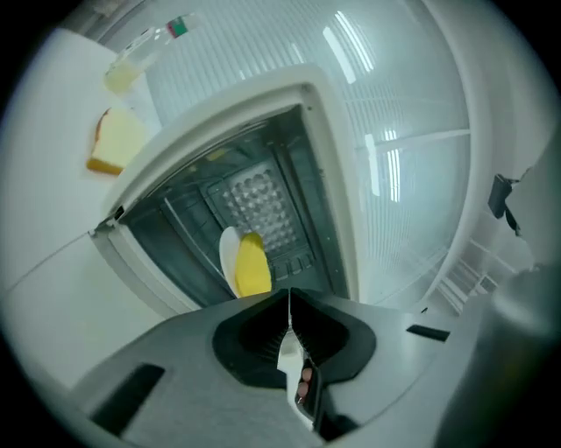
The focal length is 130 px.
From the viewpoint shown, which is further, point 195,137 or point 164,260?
point 164,260

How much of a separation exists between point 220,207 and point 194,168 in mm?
229

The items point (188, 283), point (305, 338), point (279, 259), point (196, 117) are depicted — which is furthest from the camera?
point (279, 259)

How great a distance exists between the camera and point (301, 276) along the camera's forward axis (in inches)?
13.64

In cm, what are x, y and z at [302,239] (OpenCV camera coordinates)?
(5.9, 4.7, 40.6)

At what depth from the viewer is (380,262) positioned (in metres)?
0.588

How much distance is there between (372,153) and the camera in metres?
0.345

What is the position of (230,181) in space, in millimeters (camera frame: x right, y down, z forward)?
(-135, -108, 311)

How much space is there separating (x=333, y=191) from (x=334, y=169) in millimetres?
18

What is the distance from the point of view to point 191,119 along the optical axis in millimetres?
64

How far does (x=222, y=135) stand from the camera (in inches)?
3.06

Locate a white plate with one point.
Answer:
[227, 253]

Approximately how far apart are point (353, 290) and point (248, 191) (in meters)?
0.308

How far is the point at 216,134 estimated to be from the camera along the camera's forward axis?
7.5 centimetres

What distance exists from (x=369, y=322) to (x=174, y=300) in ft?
0.687

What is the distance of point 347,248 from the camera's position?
0.422ft

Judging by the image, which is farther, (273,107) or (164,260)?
(164,260)

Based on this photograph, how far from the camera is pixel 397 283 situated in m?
0.750
